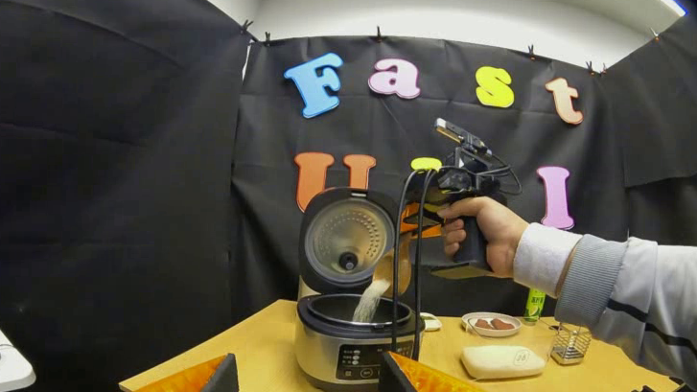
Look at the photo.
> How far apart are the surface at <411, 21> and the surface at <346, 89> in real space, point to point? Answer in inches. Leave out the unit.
24.8
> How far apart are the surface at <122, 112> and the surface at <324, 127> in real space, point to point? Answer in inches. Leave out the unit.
31.8
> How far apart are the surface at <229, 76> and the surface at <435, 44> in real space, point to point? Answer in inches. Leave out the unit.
38.4
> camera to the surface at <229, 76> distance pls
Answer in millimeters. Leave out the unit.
1178
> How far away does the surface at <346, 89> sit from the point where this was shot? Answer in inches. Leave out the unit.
51.0
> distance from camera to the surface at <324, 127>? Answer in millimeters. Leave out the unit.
1278
